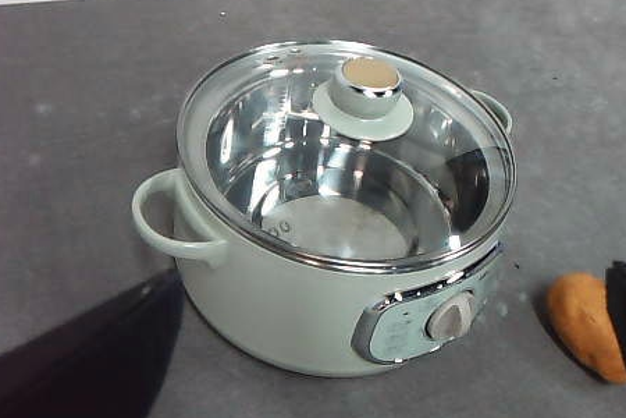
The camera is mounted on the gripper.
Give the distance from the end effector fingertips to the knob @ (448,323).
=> 11.4 in.
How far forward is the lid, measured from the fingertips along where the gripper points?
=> 16.0 in.
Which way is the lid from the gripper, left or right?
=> Left.
